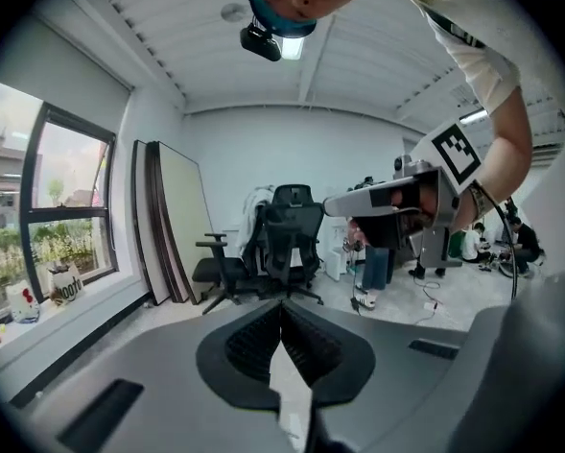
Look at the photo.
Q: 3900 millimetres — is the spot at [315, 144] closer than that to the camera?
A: yes
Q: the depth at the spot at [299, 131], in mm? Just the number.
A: 2166
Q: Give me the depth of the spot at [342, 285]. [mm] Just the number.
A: 1576
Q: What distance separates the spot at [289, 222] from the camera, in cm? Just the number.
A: 112.7
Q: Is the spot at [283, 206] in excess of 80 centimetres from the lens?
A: yes
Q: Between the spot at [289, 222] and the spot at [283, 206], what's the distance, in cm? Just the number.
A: 12.9
